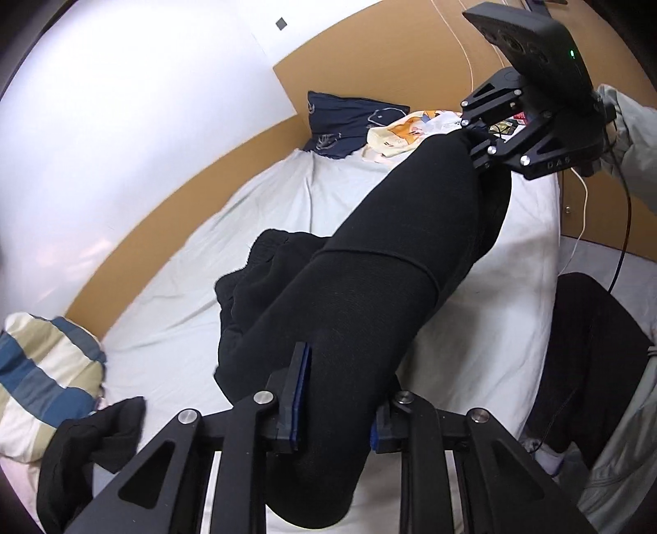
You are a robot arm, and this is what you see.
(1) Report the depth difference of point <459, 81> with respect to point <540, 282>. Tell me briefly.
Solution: By about 380 millimeters.
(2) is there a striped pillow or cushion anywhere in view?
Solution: yes, on the left side
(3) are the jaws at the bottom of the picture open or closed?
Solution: they're open, with a wide gap between them.
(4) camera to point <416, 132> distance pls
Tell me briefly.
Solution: Close to 637 millimeters.
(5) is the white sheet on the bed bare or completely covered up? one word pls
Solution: bare
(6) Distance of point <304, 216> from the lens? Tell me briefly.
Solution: The depth is 539 millimeters.
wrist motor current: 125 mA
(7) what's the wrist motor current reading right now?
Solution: the wrist motor current is 125 mA.
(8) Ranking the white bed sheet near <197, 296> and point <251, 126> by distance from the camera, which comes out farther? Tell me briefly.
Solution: The more distant is point <251, 126>.
